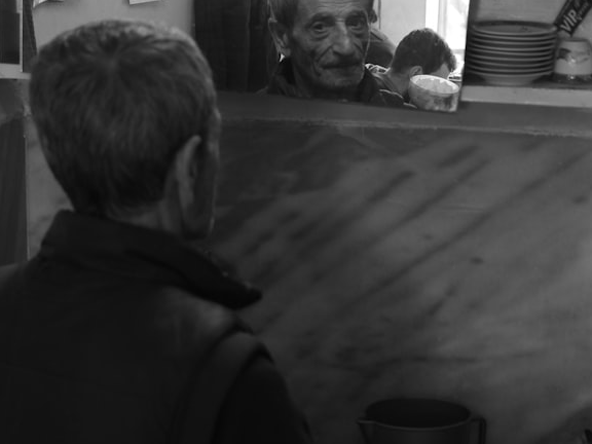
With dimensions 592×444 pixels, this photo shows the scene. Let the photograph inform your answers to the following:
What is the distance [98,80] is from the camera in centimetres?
117

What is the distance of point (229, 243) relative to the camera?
2363 mm

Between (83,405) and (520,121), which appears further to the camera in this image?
(520,121)

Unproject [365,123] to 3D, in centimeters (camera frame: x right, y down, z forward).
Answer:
(12, -17, 227)

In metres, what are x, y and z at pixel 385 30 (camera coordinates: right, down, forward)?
(0.14, -0.31, 2.07)

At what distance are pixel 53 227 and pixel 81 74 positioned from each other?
0.15m

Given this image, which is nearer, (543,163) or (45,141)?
(45,141)

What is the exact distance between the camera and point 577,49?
2.07 m

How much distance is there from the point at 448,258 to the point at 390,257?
10 cm

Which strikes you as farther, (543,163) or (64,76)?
(543,163)

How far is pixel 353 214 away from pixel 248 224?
0.63 feet

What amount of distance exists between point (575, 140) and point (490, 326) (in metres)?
0.36

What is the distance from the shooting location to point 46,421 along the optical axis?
1.19 m

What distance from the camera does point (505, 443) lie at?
7.64 feet

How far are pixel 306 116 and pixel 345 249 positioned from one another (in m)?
0.25

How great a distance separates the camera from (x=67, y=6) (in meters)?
2.25

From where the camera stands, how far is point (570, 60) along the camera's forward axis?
207 centimetres

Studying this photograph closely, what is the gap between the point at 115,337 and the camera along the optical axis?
1.16m

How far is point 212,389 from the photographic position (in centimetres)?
113

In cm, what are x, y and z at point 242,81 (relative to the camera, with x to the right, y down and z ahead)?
(-9, -23, 217)

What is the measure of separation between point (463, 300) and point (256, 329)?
384mm
